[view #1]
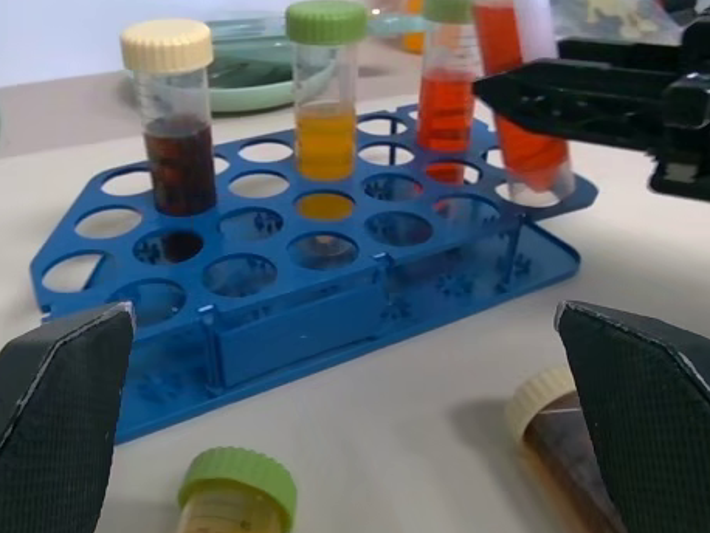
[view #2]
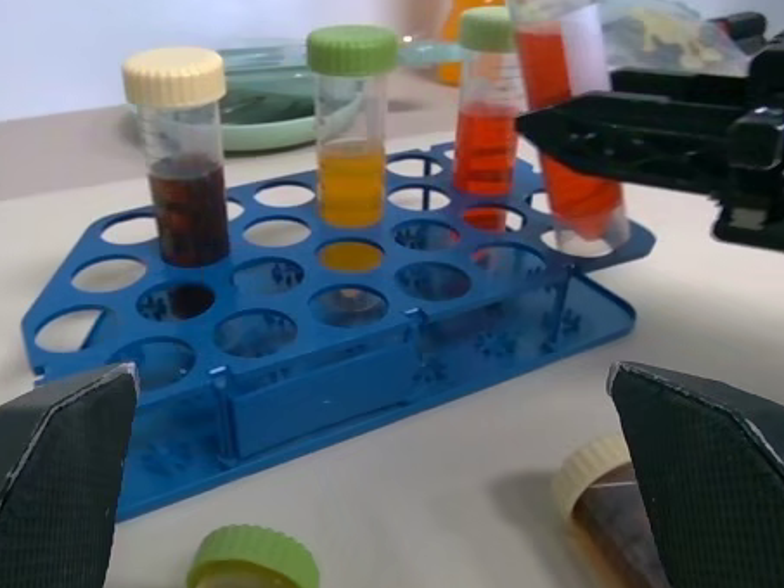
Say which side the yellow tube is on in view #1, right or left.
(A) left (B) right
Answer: A
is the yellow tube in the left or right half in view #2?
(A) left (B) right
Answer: A
